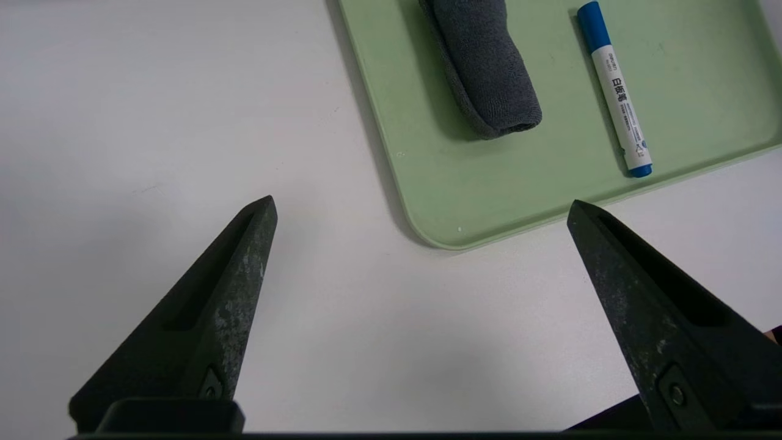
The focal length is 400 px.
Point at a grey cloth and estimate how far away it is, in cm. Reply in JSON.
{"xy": [490, 83], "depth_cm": 25.2}
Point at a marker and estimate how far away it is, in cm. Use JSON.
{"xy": [628, 127], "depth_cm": 30.2}
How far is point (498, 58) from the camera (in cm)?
25.4
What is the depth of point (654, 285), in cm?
8.5
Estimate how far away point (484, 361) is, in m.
0.267
